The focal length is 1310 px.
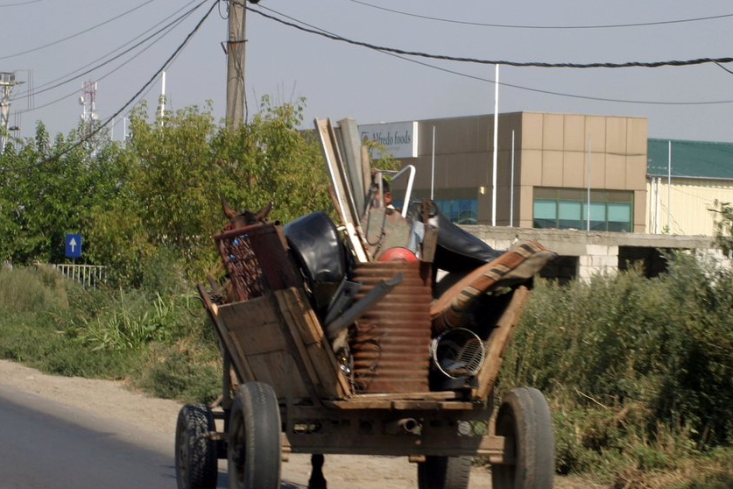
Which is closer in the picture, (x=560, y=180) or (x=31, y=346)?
(x=31, y=346)

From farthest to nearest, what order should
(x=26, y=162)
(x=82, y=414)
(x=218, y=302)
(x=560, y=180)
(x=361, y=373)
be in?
(x=560, y=180) > (x=26, y=162) > (x=82, y=414) > (x=218, y=302) > (x=361, y=373)

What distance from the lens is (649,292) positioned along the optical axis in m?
13.4

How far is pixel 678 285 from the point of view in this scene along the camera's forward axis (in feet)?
42.5

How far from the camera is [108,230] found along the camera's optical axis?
26.4 m

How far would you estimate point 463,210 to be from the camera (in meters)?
58.1

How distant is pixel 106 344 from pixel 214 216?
3.05m

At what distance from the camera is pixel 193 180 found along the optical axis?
24.9 metres

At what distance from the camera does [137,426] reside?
51.5 feet

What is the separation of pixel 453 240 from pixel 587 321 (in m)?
4.84

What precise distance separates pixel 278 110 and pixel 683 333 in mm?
14024

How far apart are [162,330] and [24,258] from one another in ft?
70.2

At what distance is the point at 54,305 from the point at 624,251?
60.0 feet

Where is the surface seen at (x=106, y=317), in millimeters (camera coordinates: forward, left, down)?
(25313, 4969, 1408)

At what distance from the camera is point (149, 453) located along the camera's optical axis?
42.9 ft

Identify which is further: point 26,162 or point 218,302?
point 26,162

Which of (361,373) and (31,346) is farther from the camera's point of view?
(31,346)

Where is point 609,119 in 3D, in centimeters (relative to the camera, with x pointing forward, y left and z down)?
(5615, -1046, -538)

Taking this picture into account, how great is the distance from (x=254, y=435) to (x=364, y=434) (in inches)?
28.9

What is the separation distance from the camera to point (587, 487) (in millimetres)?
11161

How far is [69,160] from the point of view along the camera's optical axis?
4647cm

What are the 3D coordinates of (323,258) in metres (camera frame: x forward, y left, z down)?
(8.76, 0.28, 0.09)

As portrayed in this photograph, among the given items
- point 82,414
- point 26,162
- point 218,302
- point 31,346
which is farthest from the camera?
point 26,162
